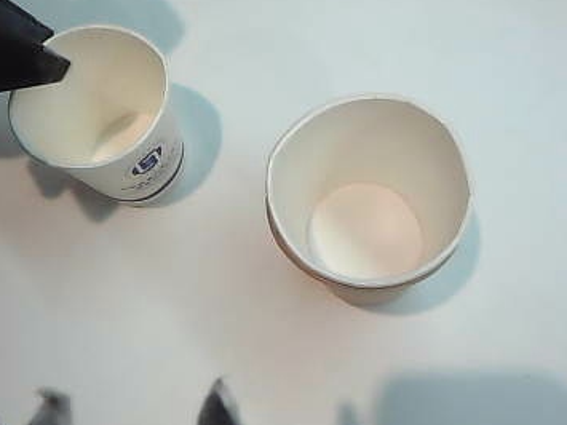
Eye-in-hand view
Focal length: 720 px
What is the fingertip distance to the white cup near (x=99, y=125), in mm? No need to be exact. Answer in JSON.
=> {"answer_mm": 310}
